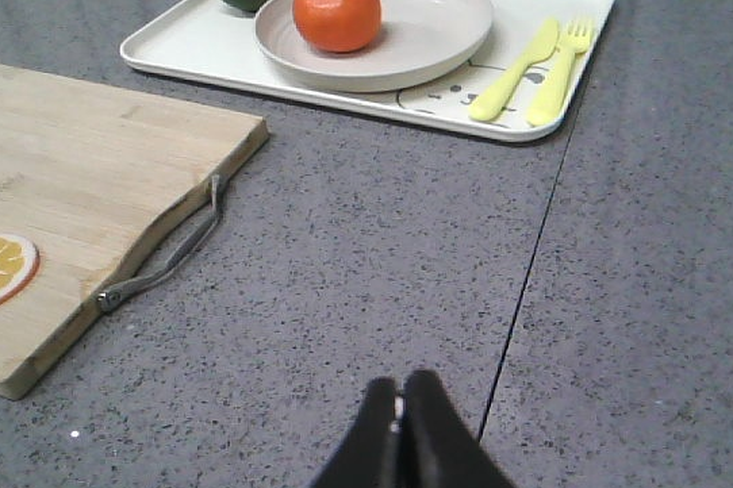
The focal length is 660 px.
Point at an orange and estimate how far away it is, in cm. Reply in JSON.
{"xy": [336, 7], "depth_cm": 51.4}
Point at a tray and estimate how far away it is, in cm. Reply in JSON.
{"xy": [200, 41], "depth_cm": 58.7}
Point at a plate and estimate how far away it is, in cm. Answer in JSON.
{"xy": [437, 18], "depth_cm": 59.6}
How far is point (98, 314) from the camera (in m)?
0.360
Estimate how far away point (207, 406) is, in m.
0.319
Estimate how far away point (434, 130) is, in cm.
47.8
